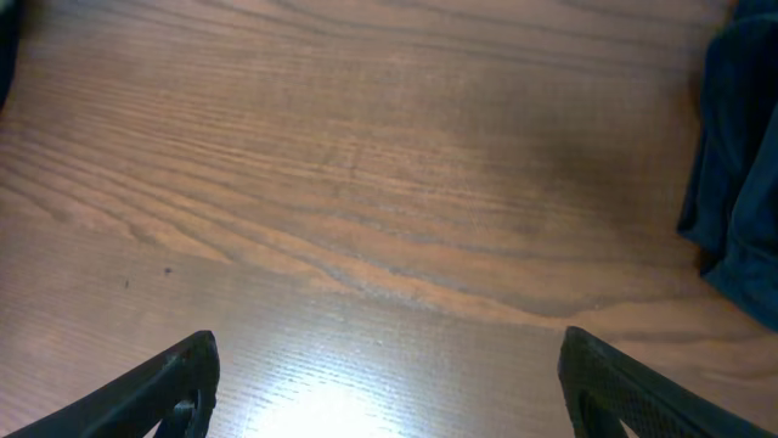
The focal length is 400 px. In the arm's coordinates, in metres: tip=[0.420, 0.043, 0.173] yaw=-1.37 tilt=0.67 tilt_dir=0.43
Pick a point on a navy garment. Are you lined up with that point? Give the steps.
Navy garment: pixel (727, 223)
Spot straight below the gripper: (433, 325)
Error right in the image ≈ 0.180 m
Error up in the image ≈ 0.061 m
Image right, in the arm's axes = (cos(yaw), sin(yaw)) = (cos(-1.37), sin(-1.37)) = (0.199, -0.980)
Image up, in the arm's axes = (-sin(yaw), cos(yaw)) = (0.980, 0.199)
Move = error right · image right + error up · image up = 0.180 · (0.199, -0.980) + 0.061 · (0.980, 0.199) = (0.096, -0.164) m
Goal = tip + move = (0.420, 0.043) + (0.096, -0.164) = (0.516, -0.121) m
Distance to move = √(0.096² + (-0.164)²) = 0.190 m
Lined up (within 0.02 m)? 0.190 ≥ 0.02, so no
